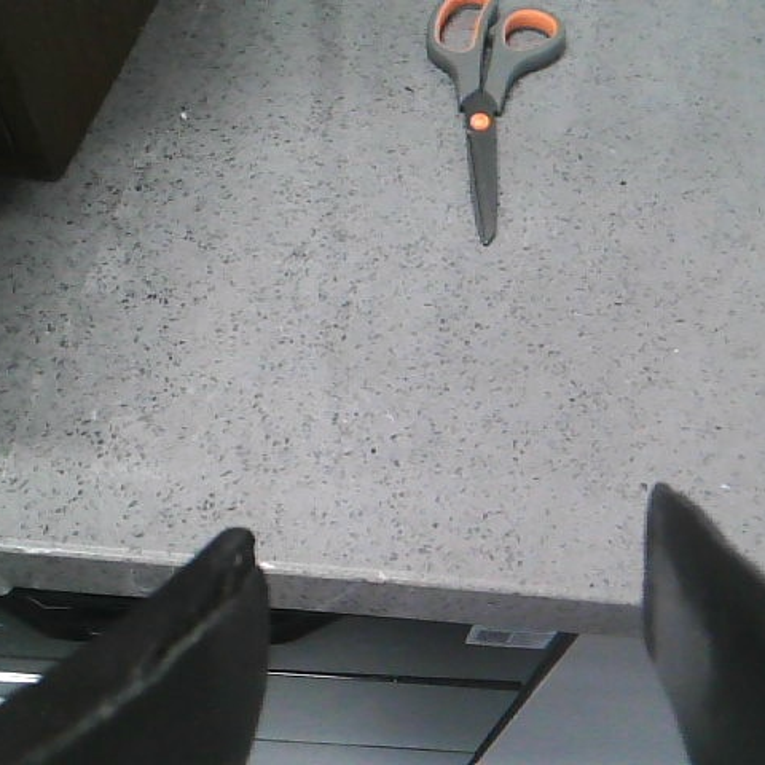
| lateral correction for the scissors at (482, 99) (centimetres; count right as positive) | 1.4 |
| TCP vertical move in camera frame for the scissors at (482, 99) | up |
| fingertip approach distance the scissors at (482, 99) (centimetres) | 33.6 |
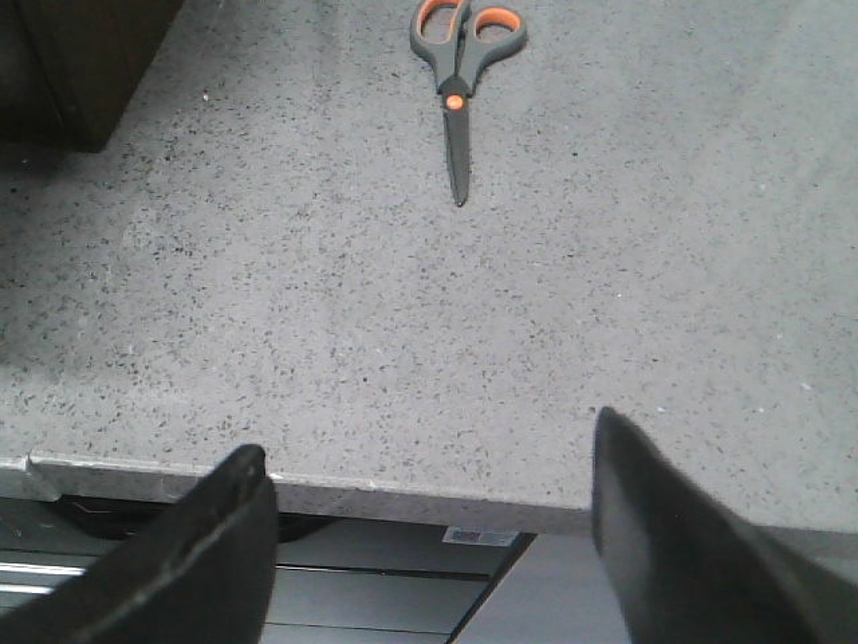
| lateral correction for the scissors at (456, 81) (centimetres; positive means right) | 1.4 |
| TCP vertical move in camera frame for the scissors at (456, 81) | up |
| fingertip approach distance the scissors at (456, 81) (centimetres) | 33.9 |
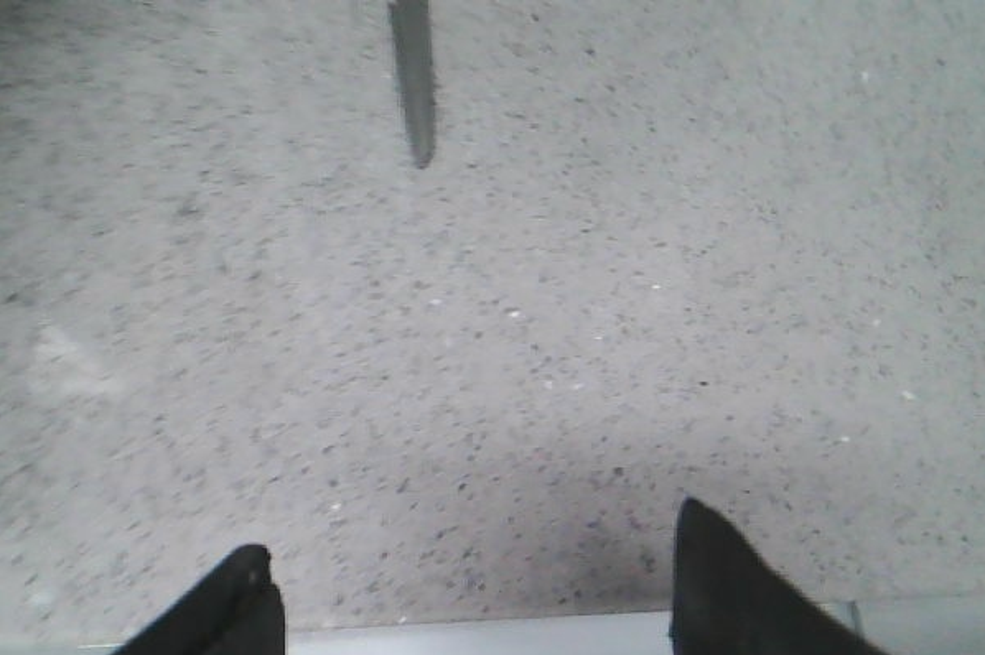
| lateral correction for the dark scissors blade at (415, 84) (centimetres; positive means right) | -2.5 |
| TCP vertical move in camera frame for the dark scissors blade at (415, 84) | up |
| fingertip approach distance the dark scissors blade at (415, 84) (centimetres) | 23.6 |
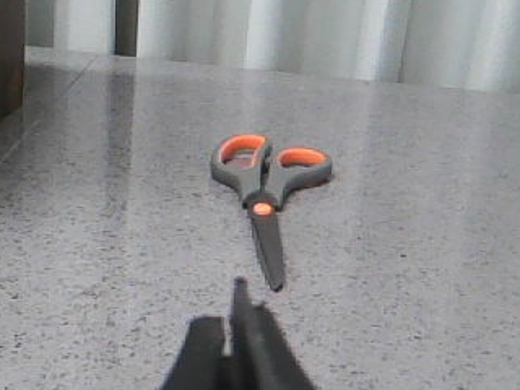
| lateral correction for the scissors at (262, 189) (centimetres; count right as positive) | 1.9 |
| fingertip approach distance the scissors at (262, 189) (centimetres) | 34.1 |
